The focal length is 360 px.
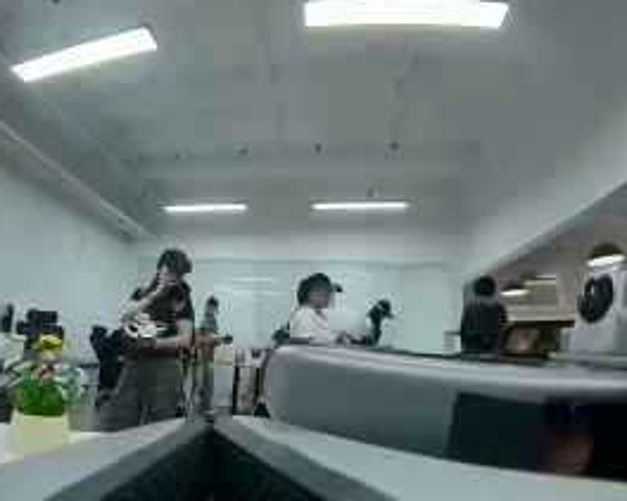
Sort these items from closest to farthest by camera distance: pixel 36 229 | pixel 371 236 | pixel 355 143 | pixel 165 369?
pixel 165 369 < pixel 36 229 < pixel 355 143 < pixel 371 236

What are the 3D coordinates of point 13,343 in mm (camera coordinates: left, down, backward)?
(1618, 539, -1490)

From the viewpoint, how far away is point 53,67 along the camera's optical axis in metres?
1.891

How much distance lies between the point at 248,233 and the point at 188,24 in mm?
3522

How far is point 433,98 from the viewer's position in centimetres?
400.2

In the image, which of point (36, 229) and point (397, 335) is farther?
point (397, 335)

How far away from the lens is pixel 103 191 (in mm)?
4659

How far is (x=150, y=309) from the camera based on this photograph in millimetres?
1955

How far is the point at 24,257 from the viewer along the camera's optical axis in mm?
3291

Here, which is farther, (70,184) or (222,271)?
(222,271)

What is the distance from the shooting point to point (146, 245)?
226.48 inches

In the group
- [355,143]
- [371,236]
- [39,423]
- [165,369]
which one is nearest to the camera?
[39,423]

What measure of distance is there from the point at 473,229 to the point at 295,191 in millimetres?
2810

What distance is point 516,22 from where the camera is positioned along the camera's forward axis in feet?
9.422

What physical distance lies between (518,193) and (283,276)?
3.417 m

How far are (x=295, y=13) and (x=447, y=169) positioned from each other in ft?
10.937

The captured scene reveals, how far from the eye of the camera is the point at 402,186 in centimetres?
588.3

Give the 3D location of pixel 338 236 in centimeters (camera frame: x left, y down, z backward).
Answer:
(-39.9, -22.6, -580.9)

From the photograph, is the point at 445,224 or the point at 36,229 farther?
the point at 445,224

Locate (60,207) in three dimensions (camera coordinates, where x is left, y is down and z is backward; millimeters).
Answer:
(3285, -580, -3915)

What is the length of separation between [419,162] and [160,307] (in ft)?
13.942

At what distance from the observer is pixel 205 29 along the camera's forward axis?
9.178ft

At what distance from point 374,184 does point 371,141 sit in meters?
1.018
